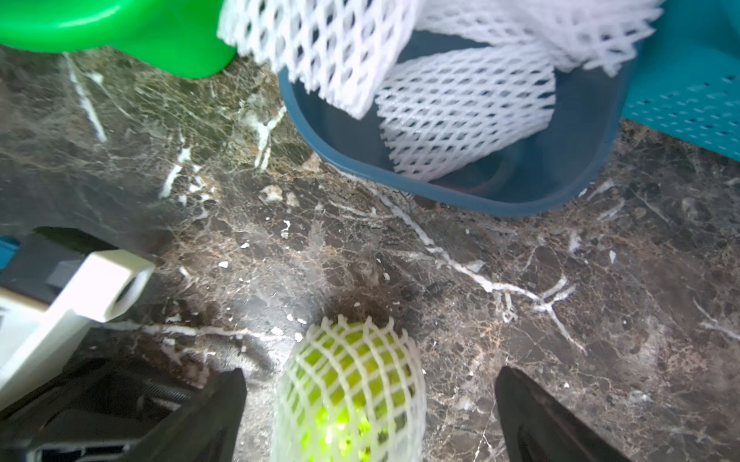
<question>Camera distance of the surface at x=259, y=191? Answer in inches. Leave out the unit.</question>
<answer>7.4</answer>
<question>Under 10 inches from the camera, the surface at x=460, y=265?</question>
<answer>yes</answer>
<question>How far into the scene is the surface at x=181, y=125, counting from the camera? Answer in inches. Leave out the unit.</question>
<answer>7.3</answer>
